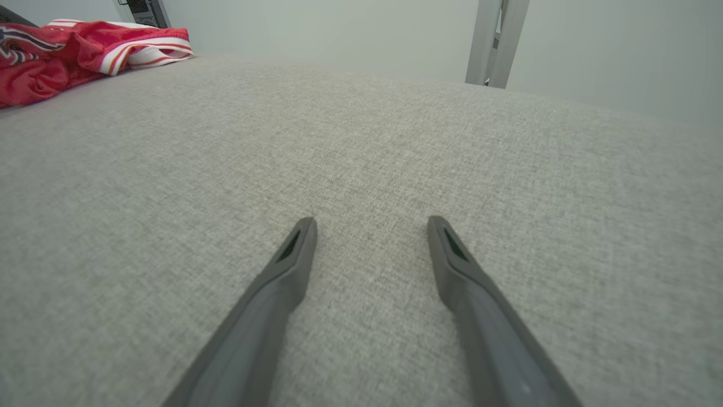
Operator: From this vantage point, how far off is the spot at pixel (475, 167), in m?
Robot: approx. 0.131 meters
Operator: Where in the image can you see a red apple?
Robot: I can't see the red apple here.
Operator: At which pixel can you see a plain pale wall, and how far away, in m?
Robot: (339, 28), 0.622 meters
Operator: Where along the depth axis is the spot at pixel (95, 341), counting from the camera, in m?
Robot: approx. 0.078 meters
